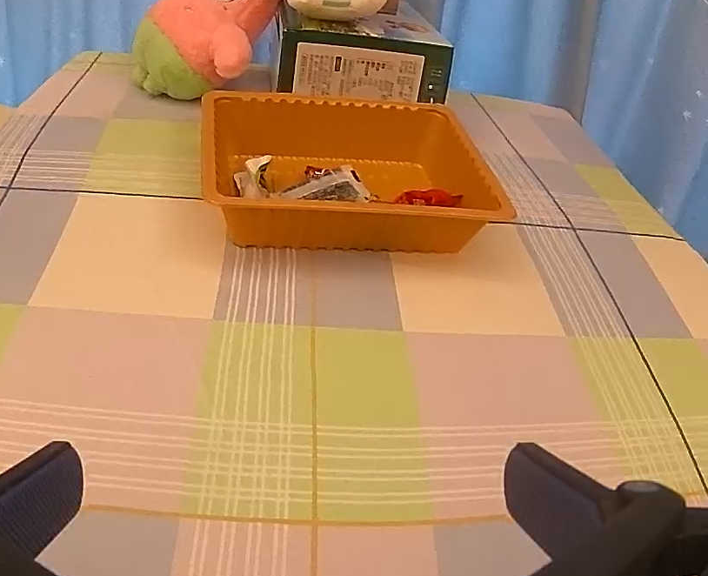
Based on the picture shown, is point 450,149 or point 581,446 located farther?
point 450,149

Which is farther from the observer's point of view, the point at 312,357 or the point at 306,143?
the point at 306,143

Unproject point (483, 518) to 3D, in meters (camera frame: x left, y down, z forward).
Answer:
(-0.081, 0.140, 0.376)

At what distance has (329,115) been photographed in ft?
2.209

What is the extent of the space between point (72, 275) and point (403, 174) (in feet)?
1.209

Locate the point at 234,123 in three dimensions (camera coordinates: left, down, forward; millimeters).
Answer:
(123, -172, 657)

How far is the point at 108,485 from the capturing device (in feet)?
1.142

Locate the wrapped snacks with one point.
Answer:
(312, 184)

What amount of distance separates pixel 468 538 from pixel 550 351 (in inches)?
7.94

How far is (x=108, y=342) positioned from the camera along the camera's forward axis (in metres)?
0.439

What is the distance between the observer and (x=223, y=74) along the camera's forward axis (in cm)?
72.6

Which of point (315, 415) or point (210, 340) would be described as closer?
point (315, 415)

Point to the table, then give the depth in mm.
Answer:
(277, 367), 453 mm

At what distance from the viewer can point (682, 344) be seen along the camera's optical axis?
1.807 feet

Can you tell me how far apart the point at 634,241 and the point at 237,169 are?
0.445 m

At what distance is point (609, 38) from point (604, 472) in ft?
2.696

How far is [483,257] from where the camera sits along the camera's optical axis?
2.003ft

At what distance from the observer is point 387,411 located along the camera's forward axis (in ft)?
1.431

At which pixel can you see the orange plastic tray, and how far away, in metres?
(356, 241), 0.571 metres

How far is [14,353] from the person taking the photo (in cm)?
41.1
